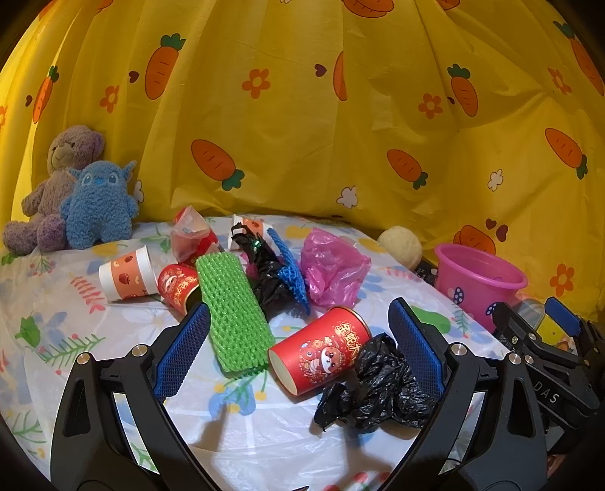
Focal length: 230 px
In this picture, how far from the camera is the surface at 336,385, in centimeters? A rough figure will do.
~16 centimeters
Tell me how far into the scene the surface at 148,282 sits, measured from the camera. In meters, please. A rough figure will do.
~0.25 meters
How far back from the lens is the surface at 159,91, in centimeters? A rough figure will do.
~39 centimeters
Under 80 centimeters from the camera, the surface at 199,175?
yes
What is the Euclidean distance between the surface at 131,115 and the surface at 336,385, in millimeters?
~642 millimeters
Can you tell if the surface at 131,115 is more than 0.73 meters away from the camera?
no
